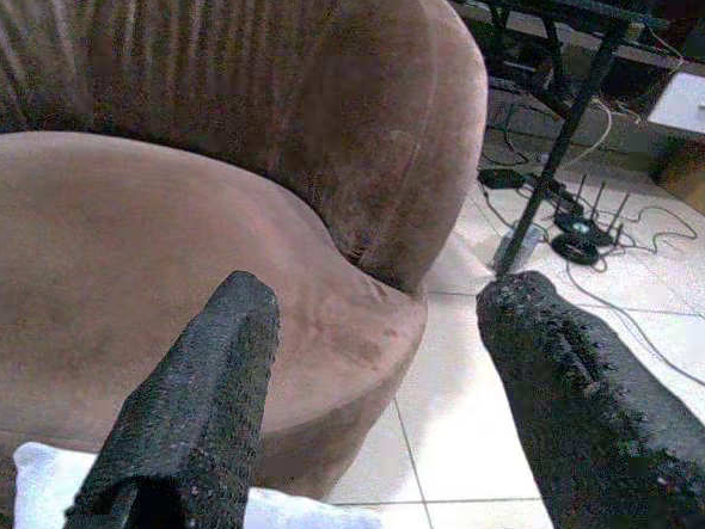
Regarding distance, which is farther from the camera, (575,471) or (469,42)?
(469,42)

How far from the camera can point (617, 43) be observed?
104.8cm

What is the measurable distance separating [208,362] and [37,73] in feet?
2.679

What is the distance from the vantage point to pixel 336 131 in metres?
0.652

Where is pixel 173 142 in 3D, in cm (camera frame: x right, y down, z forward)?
(-28.8, -19.6, 77.4)

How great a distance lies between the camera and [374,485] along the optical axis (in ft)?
2.602

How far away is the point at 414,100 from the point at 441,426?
624mm

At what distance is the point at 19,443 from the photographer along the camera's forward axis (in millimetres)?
380

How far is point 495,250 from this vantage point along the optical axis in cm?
154.8

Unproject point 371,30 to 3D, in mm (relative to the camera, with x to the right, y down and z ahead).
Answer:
(24, -310, 640)

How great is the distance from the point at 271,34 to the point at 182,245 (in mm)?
372

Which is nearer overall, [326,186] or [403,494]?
[326,186]

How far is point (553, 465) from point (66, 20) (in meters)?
0.846

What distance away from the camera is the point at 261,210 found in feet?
2.169

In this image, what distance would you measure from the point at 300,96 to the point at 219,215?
9.08 inches

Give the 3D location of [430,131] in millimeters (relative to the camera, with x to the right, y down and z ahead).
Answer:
(88, -149, 545)

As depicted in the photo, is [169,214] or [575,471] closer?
[575,471]

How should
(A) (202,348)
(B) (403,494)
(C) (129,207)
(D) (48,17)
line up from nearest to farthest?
(A) (202,348), (C) (129,207), (D) (48,17), (B) (403,494)

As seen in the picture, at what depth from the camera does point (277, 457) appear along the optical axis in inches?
18.47

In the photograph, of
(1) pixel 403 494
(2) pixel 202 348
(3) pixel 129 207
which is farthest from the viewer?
(1) pixel 403 494

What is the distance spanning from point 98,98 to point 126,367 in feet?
1.702

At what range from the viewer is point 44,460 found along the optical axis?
371 mm

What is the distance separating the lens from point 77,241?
488 millimetres
